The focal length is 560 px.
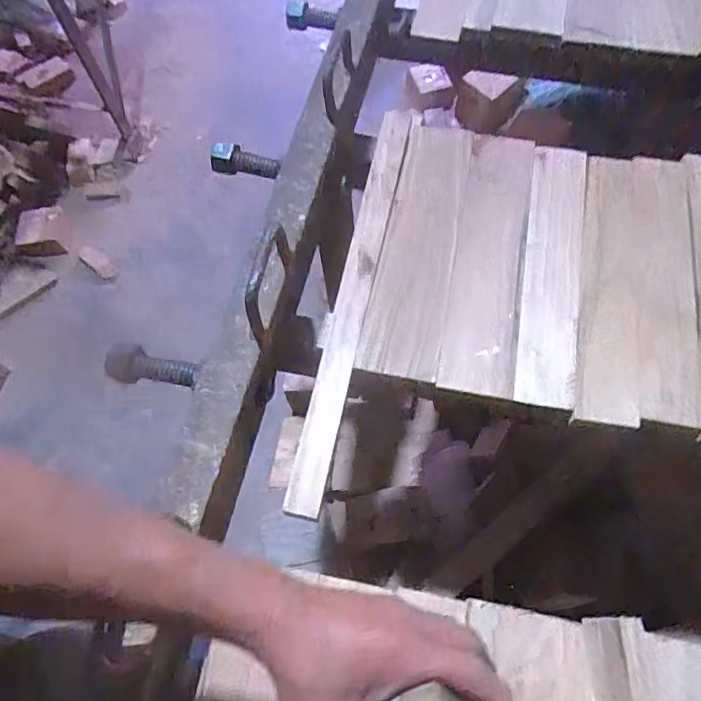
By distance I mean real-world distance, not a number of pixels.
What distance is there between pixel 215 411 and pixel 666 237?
2.022 feet

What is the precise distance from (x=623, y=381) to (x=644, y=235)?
231mm

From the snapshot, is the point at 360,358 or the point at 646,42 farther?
the point at 646,42

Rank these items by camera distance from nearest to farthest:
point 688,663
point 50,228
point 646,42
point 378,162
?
point 688,663, point 378,162, point 646,42, point 50,228

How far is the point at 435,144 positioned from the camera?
812 millimetres

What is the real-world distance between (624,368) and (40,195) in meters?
1.877

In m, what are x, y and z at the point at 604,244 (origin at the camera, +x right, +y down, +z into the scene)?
(0.337, -0.141, 0.724)

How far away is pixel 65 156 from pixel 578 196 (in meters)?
1.895

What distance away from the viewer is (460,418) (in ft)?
3.893

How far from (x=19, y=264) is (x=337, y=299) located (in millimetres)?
1415

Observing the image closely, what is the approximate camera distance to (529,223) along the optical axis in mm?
736

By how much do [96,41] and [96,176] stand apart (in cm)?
40.9

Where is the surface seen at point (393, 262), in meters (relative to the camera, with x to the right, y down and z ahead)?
(0.057, -0.116, 0.730)

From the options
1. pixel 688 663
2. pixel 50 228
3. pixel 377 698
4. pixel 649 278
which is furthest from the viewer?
pixel 50 228

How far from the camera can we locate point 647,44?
932mm

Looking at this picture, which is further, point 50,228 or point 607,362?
point 50,228

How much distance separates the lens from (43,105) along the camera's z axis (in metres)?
1.910

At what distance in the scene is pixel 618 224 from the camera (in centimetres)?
74.1

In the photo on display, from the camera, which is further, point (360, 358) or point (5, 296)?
point (5, 296)

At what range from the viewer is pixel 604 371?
2.082 ft

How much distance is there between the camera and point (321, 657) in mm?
326

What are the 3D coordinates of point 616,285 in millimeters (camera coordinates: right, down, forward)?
(341, -83, 698)

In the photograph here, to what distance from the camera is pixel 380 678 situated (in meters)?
0.323
